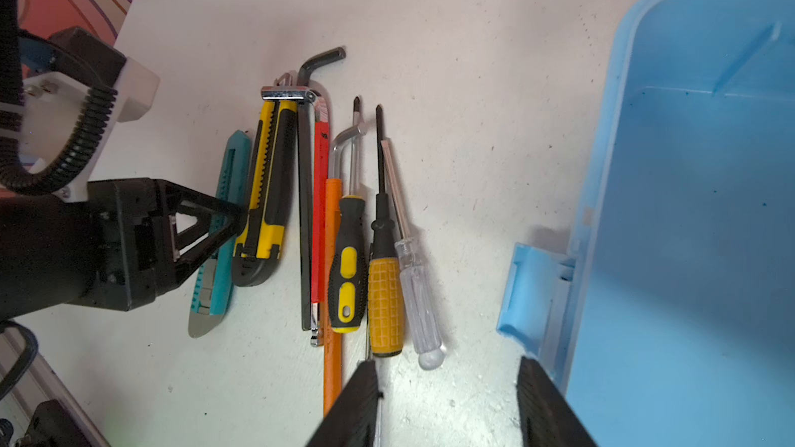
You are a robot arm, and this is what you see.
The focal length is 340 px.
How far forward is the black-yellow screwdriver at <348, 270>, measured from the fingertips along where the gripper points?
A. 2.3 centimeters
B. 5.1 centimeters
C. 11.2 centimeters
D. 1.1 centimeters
C
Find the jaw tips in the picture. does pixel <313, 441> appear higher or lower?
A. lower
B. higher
A
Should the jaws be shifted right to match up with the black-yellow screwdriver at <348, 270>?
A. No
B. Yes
A
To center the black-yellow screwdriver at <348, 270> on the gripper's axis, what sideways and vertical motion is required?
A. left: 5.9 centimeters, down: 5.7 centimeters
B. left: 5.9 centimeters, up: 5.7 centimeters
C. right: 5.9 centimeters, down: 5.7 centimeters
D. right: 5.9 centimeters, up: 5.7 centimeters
A
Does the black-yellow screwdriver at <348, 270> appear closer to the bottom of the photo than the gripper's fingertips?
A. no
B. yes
A
